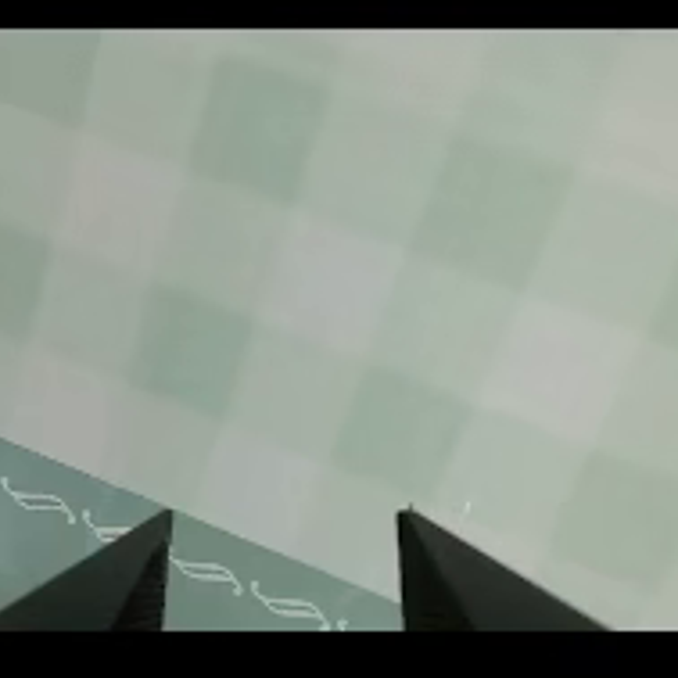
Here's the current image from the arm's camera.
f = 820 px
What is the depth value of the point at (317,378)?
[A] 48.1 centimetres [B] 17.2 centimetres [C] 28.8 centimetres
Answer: [C]
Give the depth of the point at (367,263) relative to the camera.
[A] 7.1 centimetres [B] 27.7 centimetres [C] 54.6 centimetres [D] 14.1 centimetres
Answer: [B]
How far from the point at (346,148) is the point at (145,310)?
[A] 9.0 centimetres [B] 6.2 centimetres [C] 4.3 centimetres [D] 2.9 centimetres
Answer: [A]
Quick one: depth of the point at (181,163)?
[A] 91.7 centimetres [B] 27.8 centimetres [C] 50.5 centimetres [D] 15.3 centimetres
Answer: [B]
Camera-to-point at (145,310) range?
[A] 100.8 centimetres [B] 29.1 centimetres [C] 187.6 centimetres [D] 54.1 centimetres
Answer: [B]
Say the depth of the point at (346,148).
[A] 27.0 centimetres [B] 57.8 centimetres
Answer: [A]
